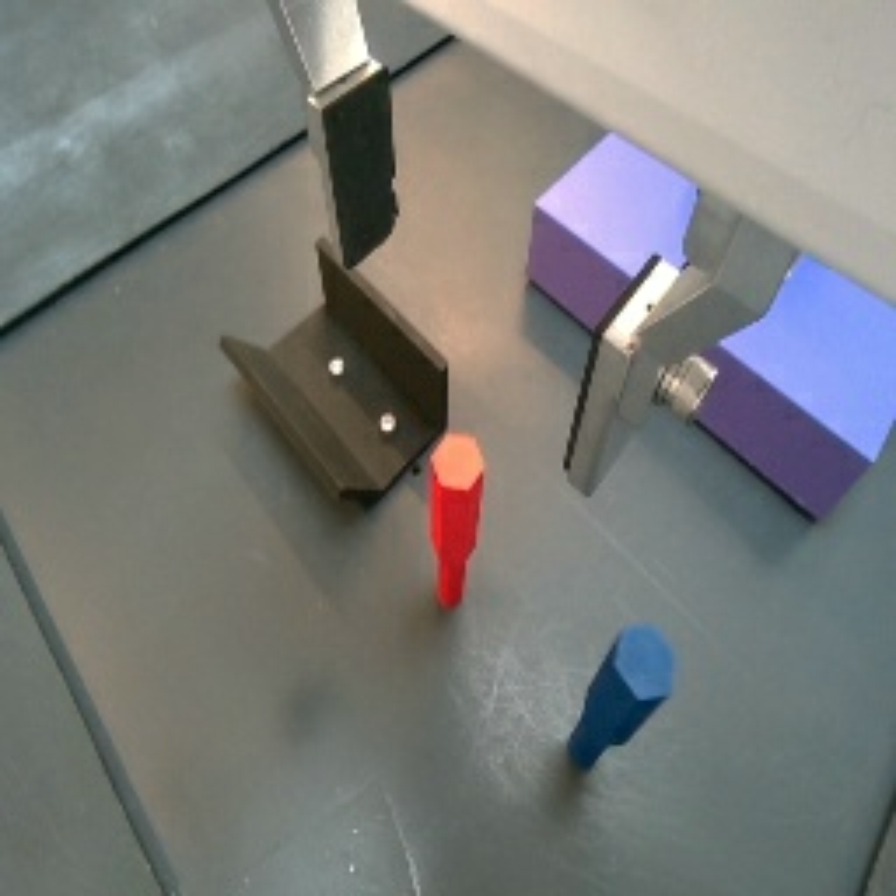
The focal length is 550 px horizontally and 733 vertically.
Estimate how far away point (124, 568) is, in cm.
31.7
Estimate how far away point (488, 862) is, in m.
0.26
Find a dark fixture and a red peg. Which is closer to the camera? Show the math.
Dark fixture: pixel (344, 397), depth: about 36.4 cm
Red peg: pixel (456, 523), depth: about 24.1 cm
Depths: 24.1 < 36.4
Closer: red peg
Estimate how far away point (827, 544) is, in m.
0.33
